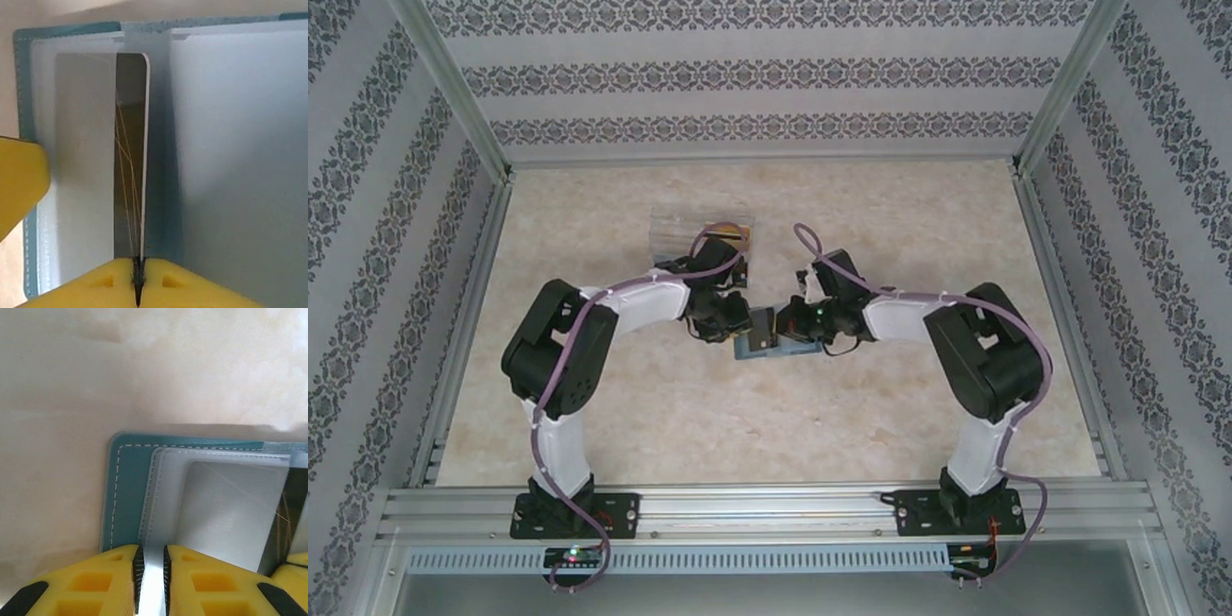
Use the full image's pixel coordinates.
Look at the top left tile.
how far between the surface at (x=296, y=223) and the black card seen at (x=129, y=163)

approx 4.2 centimeters

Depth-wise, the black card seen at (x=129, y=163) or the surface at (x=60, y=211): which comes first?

The nearer one is the black card seen at (x=129, y=163).

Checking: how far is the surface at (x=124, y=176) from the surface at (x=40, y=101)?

5.4 centimeters or so.

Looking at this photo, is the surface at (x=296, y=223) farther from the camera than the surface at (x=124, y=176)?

nope

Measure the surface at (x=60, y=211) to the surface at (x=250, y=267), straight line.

Best guess: 7.3 centimeters.

